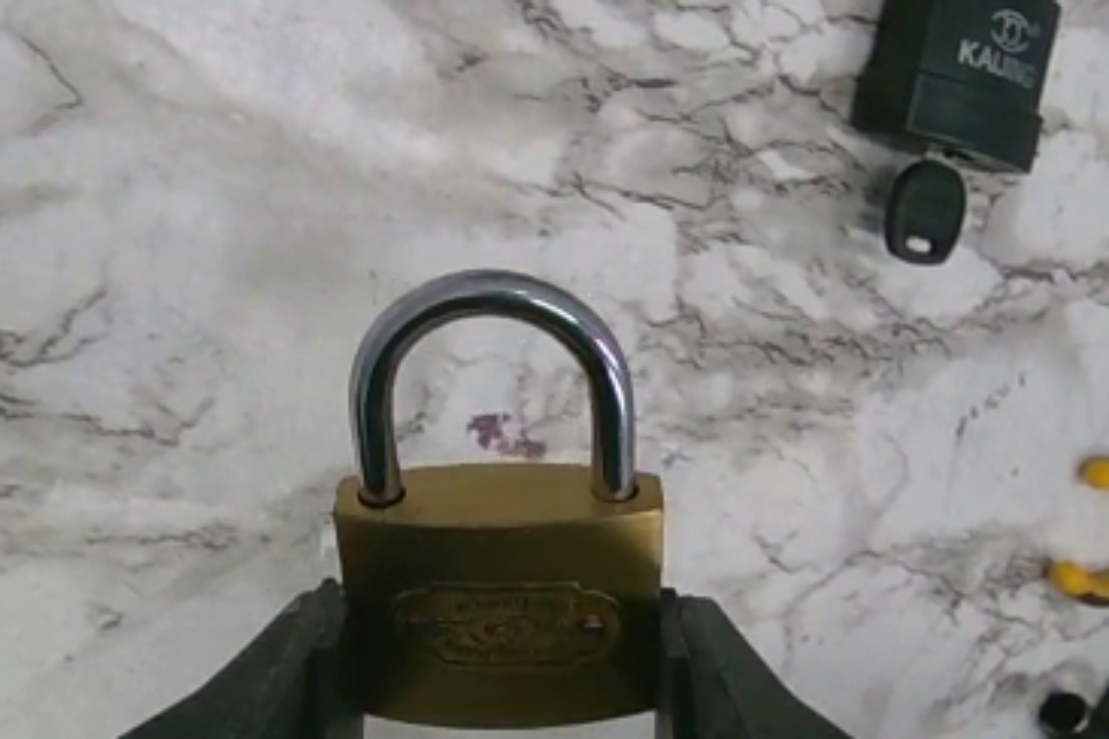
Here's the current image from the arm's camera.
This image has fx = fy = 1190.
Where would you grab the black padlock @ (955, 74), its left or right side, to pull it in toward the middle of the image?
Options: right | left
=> left
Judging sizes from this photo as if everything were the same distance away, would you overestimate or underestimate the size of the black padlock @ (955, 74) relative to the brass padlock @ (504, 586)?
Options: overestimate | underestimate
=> underestimate
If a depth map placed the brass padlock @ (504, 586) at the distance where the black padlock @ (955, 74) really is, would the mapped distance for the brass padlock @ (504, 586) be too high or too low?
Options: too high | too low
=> too high
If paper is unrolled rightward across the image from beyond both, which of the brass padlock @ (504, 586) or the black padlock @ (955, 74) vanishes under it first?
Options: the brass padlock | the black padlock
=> the brass padlock
